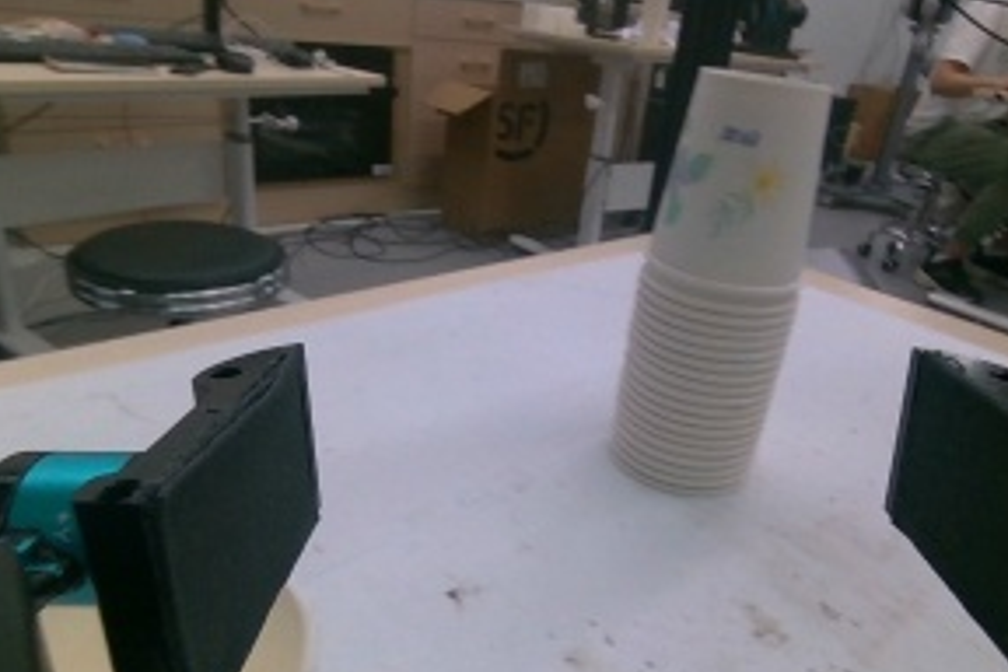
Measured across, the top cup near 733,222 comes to 58 mm.
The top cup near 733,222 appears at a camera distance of 304 mm.
